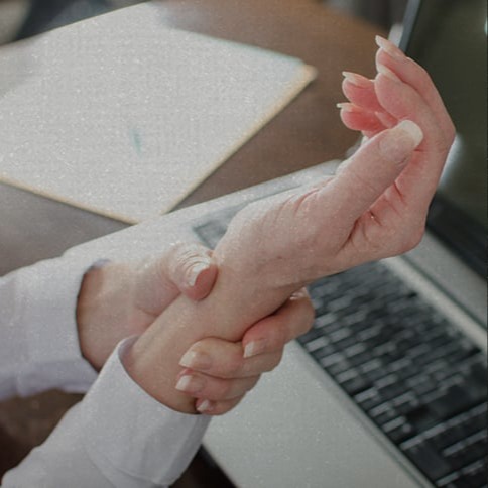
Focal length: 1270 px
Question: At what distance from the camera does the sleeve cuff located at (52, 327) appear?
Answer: 85.5 cm

